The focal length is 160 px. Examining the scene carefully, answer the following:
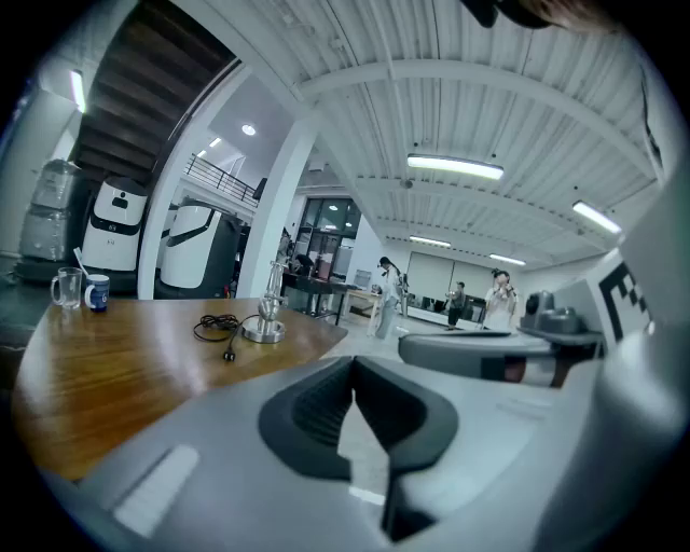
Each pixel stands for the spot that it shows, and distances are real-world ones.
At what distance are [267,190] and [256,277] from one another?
0.86 meters

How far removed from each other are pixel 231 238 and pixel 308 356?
1.59 metres

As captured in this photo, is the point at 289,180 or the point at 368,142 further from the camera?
the point at 368,142

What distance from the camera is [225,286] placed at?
147.8cm

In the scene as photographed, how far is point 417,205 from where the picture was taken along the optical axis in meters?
3.11

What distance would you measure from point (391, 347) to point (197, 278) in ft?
9.14

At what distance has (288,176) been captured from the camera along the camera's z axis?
1.39m

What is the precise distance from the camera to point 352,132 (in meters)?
1.71

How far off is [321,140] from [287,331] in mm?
2194

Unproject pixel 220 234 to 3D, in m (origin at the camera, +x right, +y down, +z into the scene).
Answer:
(-1.249, -0.396, 1.324)

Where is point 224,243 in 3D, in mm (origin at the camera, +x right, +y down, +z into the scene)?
(-1240, -320, 1387)

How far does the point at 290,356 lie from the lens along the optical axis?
44.0 centimetres

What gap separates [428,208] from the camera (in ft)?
10.14

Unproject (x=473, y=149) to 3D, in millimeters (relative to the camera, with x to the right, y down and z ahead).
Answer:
(1499, -1507, 1358)

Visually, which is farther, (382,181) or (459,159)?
(382,181)

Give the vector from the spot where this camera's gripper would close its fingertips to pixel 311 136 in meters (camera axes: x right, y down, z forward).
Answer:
(-0.420, -1.583, 1.338)

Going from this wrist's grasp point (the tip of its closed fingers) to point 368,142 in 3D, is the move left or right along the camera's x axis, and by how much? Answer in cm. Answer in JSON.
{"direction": "right", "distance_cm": 25.9}

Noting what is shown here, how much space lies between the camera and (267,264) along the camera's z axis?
1.47 meters

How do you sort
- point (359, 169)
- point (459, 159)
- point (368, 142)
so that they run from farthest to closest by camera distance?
1. point (359, 169)
2. point (368, 142)
3. point (459, 159)

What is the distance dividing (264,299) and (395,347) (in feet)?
8.50

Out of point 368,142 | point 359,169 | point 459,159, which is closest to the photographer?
point 459,159

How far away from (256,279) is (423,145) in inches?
97.02

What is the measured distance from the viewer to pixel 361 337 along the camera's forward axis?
269.7cm

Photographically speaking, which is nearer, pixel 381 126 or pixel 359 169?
pixel 381 126

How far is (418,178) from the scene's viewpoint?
2.31 meters

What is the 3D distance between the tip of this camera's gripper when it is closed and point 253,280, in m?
1.52
